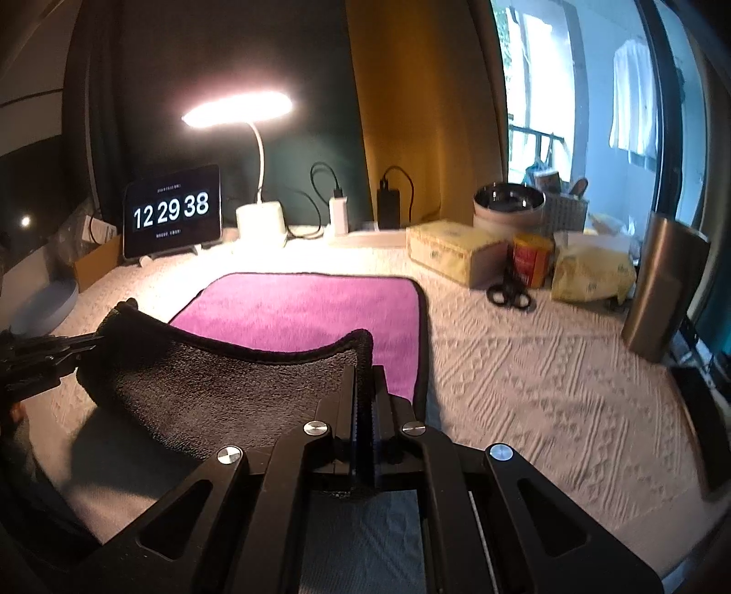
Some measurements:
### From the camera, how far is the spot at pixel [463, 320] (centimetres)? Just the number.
28

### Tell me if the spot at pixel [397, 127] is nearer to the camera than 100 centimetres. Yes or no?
yes

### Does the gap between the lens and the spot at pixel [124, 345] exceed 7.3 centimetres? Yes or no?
yes

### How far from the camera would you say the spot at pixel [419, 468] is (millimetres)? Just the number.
67

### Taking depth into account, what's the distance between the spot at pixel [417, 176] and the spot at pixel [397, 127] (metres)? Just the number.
0.10

